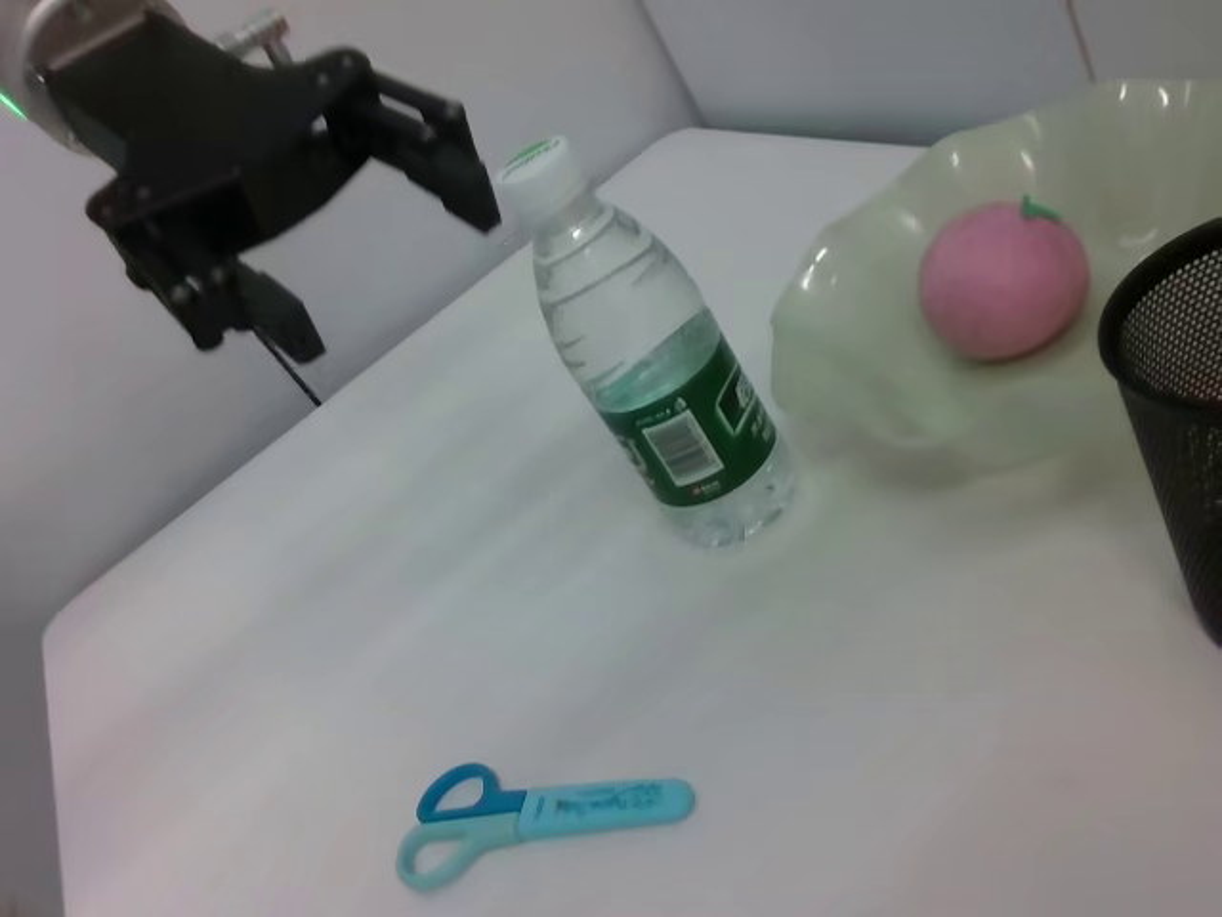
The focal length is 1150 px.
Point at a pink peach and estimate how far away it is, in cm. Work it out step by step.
Pixel: (1003, 285)
Opposite edges: (969, 212), (1038, 350)
Size in pixels = √((1038 − 969)² + (350 − 212)²) = 154 px
True size ≈ 6.2 cm
Depth = focal length × true size / size in pixels = 1150 × 6.2 / 154 = 46.3 cm
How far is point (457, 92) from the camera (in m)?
0.843
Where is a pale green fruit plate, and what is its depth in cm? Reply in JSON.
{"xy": [863, 375], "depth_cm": 49.1}
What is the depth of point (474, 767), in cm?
45.9
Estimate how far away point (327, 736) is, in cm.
52.9
